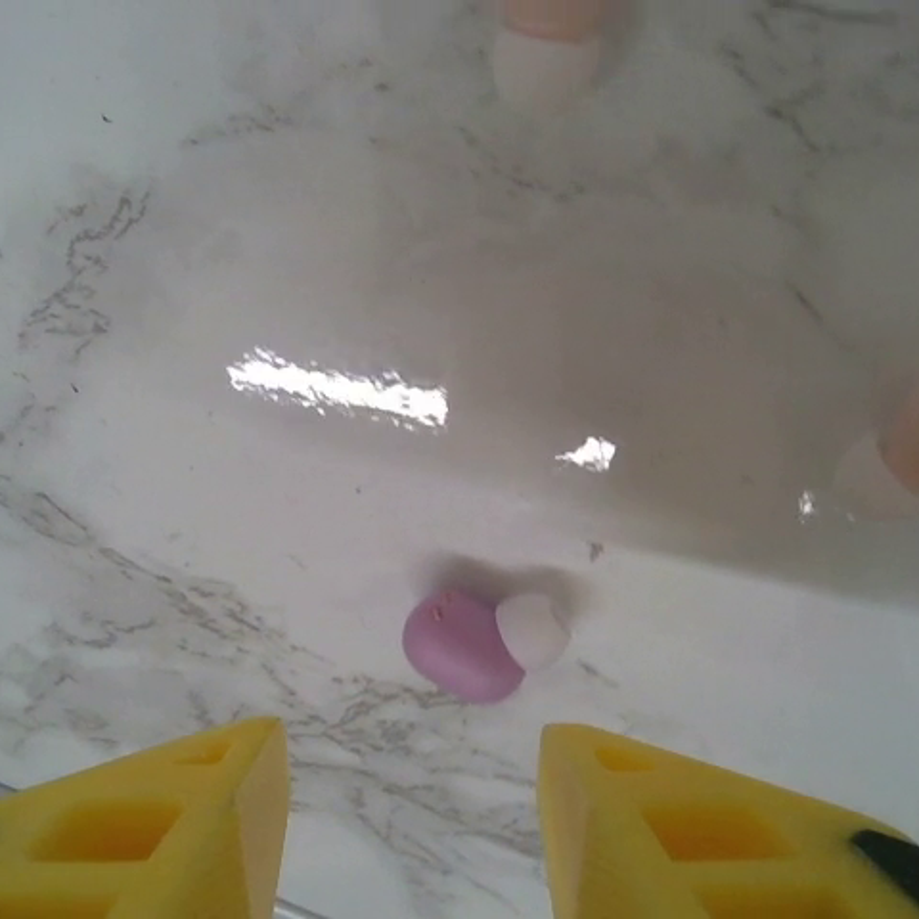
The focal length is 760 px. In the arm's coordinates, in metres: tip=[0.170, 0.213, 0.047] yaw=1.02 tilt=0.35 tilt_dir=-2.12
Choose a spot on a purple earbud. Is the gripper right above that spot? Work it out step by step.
Purple earbud: pixel (468, 646)
Where the gripper would land: (494, 579)
Gap right in the image ~ -0.002 m
Gap up in the image ~ -0.008 m
Image right, in the arm's axes = (cos(yaw), sin(yaw)) = (cos(1.02), sin(1.02)) = (0.523, 0.852)
Image up, in the arm's axes = (-sin(yaw), cos(yaw)) = (-0.852, 0.523)
Move = gap right * image right + gap up * image up = -0.002 * (0.523, 0.852) + (-0.008) * (-0.852, 0.523) = (0.006, -0.006) m
New position = tip + move = (0.170, 0.213) + (0.006, -0.006) = (0.176, 0.207) m
Distance to move = sqrt(0.006**2 + (-0.006)**2) = 0.008 m
Lined up (within 0.02 m)? 0.008 < 0.02, so yes
